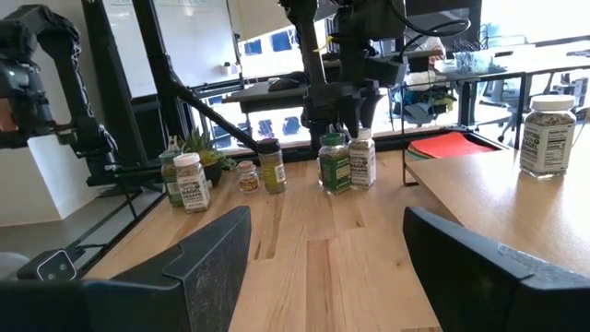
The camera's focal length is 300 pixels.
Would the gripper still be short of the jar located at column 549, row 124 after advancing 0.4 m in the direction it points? no
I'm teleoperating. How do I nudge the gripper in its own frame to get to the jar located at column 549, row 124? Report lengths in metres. right 0.314 m; down 0.027 m; forward 0.288 m
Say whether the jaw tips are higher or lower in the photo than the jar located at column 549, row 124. lower
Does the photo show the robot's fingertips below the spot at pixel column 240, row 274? no
